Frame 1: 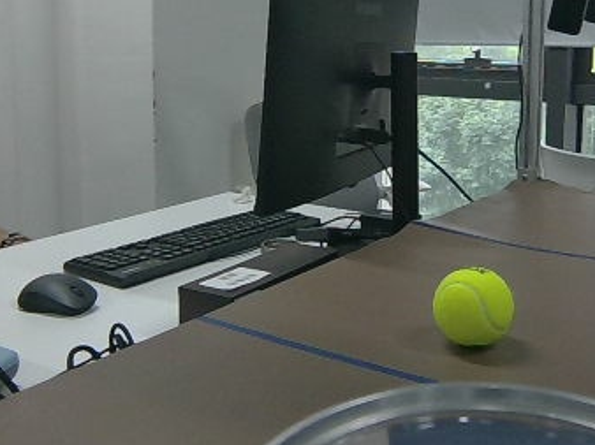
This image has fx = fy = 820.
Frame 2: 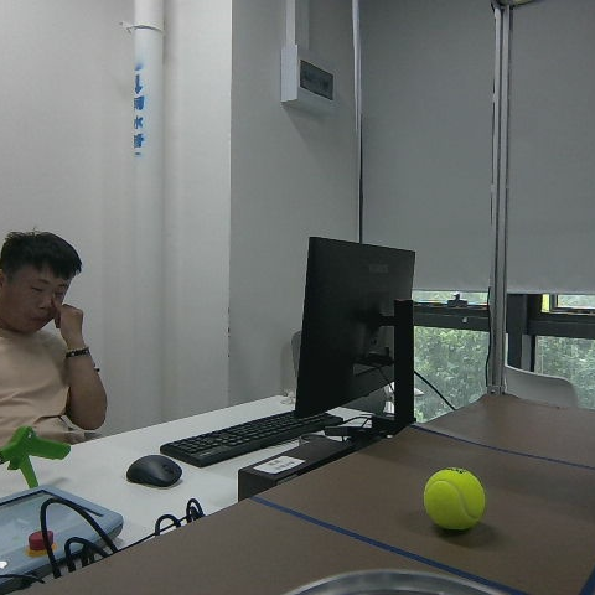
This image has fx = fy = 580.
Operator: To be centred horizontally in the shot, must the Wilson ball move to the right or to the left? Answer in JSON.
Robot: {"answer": "left"}
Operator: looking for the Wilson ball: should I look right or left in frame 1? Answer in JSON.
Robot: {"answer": "right"}
